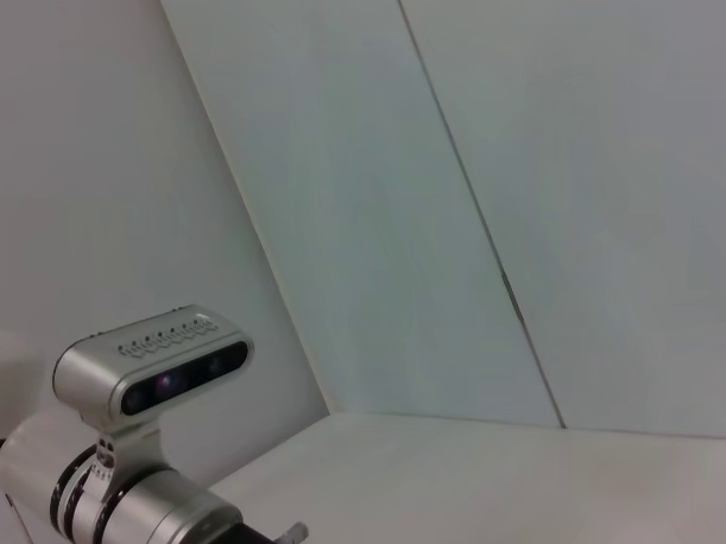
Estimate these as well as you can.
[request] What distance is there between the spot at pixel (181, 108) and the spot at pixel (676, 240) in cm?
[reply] 65.1 cm.
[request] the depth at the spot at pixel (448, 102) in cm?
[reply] 60.5 cm.
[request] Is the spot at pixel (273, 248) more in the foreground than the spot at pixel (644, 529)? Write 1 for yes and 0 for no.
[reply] 0
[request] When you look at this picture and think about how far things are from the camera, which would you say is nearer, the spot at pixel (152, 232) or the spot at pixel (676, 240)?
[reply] The spot at pixel (676, 240).
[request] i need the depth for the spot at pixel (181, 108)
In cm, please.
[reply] 92.5 cm.
